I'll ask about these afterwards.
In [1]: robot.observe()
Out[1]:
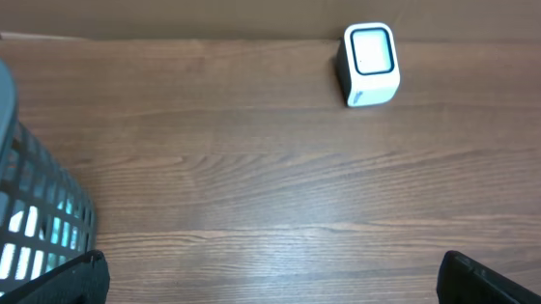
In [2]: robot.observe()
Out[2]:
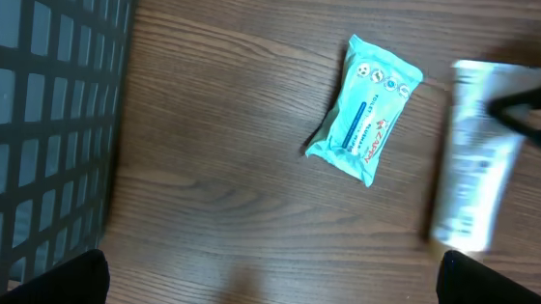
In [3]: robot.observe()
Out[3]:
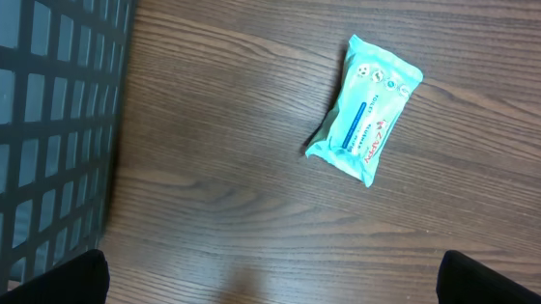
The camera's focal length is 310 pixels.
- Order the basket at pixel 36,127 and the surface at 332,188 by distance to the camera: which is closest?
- The basket at pixel 36,127.
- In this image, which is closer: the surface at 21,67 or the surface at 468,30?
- The surface at 21,67.
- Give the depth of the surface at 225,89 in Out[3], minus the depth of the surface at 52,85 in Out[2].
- 14.7 centimeters.
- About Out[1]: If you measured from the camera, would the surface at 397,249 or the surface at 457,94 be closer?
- The surface at 397,249.
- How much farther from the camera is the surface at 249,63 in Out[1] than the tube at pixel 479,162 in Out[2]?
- 29.5 centimeters.
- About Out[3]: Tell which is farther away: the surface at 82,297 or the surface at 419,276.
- The surface at 419,276.
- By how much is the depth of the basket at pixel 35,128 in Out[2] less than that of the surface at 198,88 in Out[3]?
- 15.6 centimeters.
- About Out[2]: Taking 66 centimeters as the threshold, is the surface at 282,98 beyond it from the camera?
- No.
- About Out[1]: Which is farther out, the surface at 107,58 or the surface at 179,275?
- The surface at 107,58.
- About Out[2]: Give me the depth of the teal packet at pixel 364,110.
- Roughly 30.5 centimeters.
